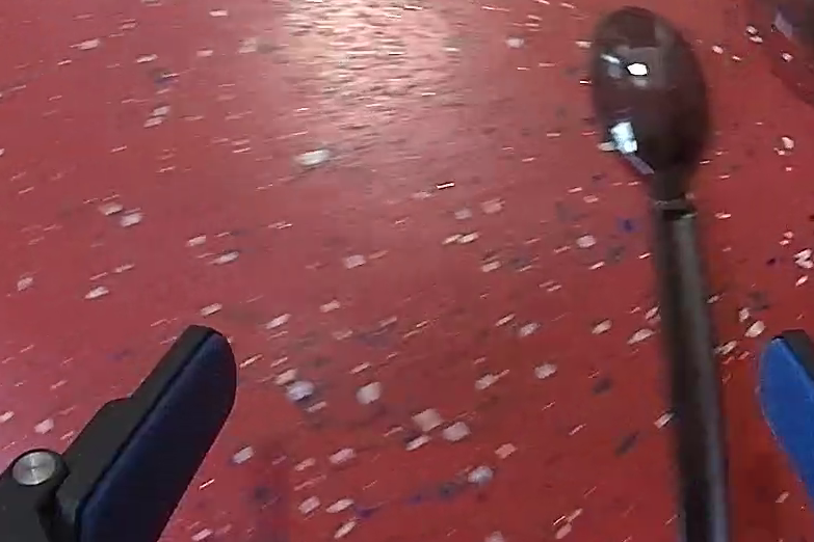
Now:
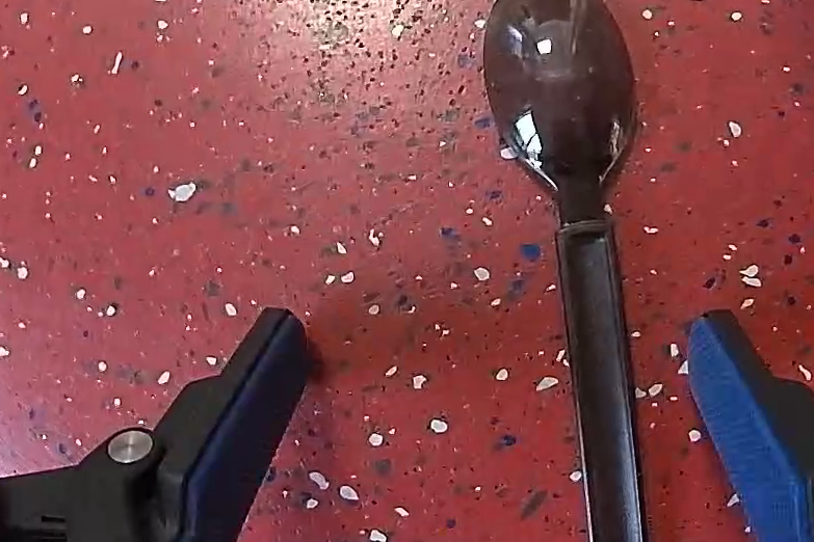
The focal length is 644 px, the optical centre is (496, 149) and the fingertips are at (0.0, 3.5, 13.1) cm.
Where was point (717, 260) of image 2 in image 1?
[777, 244]
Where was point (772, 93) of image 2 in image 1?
out of view
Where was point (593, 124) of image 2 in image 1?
[677, 129]
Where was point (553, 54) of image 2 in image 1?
[644, 73]
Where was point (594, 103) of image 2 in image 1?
[678, 113]
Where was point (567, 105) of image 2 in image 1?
[657, 112]
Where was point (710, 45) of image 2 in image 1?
[767, 76]
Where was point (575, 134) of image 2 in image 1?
[662, 136]
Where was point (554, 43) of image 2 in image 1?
[645, 64]
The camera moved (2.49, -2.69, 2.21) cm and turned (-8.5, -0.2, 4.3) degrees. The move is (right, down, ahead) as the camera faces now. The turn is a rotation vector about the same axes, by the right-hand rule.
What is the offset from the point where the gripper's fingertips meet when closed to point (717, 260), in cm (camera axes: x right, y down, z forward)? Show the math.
Match in image 1: (777, 244)
Lens distortion: significant, but it mostly cancels in the depth
With the camera's turn undone = (777, 244) rotated by (8.5, 0.2, -4.3) degrees = (780, 127)
Parallax in y = 127 − 260 = -133 px
Pixels from centre = 127 − 149 = -22 px
Depth = (focal length × move down − pixels from centre × move ahead) ÷ parallax = (644 × (-2.69) − (-22) × 2.21) ÷ (-133) = (-1732.36 − (-48.62)) ÷ (-133) = -1683.74 ÷ (-133) = 12.7 cm
Right of the camera ≈ 4.6 cm
Down from the camera ≈ 2.3 cm
Offset = (right, down, depth) − fingertips = (4.6, 2.3, 12.7) − (0.0, 3.5, 13.1) = (4.6, -1.2, -0.4) cm
Between the fingers? maybe
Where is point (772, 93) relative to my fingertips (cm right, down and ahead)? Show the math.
Match in image 1: out of view, so can't triangulate
Depth by eye ≈ 13.8 cm
Right of the camera ≈ 6.4 cm
Down from the camera ≈ -1.3 cm
Offset = (right, down, depth) − fingertips = (6.4, -1.3, 13.8) − (0.0, 3.5, 13.1) = (6.4, -4.8, 0.7) cm
Between the fingers? no
